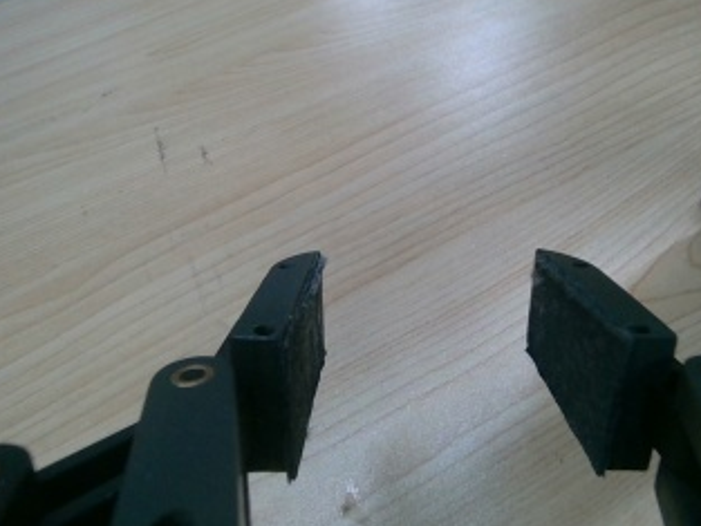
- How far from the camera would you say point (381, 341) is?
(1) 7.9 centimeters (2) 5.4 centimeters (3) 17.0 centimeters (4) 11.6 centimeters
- 3
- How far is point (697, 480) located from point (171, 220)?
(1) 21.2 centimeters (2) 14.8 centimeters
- 1
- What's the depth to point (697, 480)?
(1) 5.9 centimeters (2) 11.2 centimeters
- 1
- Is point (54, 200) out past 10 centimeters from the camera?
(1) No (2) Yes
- 2
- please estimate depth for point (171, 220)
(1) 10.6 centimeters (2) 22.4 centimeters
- 2
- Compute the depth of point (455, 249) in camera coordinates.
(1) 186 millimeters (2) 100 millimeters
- 1
